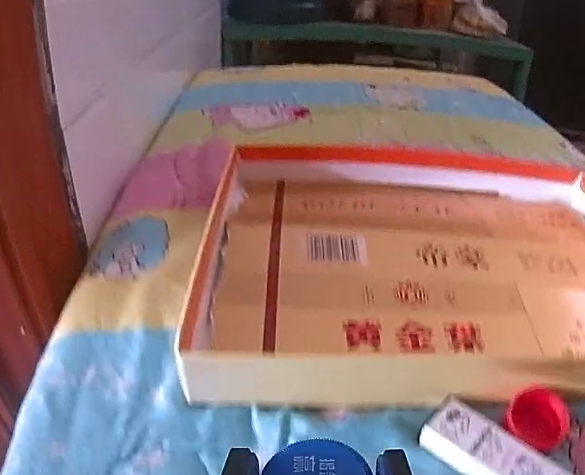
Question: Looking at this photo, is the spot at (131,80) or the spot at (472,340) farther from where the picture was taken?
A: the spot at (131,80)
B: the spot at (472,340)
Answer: A

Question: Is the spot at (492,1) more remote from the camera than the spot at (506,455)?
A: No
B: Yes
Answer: B

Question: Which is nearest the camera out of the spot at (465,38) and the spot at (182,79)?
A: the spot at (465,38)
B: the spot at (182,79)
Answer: B

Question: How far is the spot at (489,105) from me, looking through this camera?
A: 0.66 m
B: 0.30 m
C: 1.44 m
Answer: A

